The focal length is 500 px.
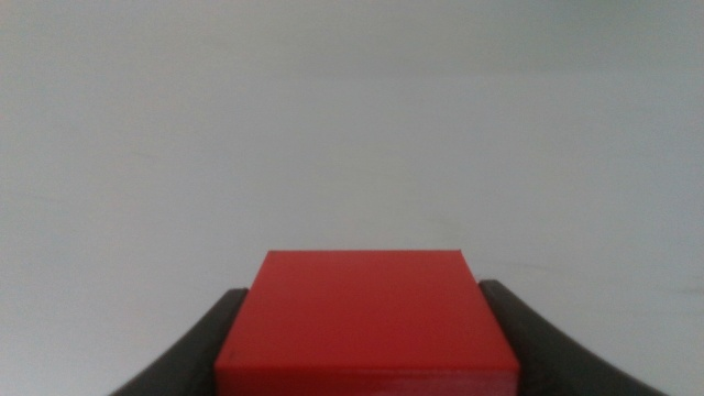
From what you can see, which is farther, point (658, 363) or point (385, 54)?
point (658, 363)

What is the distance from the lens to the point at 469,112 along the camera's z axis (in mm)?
215

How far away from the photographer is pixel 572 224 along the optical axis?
0.227m

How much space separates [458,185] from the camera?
0.733ft

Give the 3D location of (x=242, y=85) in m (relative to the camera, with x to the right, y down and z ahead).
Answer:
(-0.049, -0.049, 0.211)

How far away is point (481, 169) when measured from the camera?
222 mm

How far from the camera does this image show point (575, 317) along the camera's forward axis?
0.785 ft

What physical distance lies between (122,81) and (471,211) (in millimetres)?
161

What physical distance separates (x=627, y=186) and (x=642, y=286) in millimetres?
51

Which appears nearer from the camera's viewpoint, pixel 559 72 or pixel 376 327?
pixel 376 327

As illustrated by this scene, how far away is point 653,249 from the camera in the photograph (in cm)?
23.1

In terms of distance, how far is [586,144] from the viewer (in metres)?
0.218

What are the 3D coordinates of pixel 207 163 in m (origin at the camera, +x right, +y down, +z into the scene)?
(-0.066, -0.016, 0.219)

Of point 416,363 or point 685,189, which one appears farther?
point 685,189

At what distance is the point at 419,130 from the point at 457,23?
0.046m

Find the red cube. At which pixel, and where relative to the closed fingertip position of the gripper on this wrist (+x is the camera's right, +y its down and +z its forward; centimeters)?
(366,319), offset (-0.2, -0.7, -2.9)

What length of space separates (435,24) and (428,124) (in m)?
0.041

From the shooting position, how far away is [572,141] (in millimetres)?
218
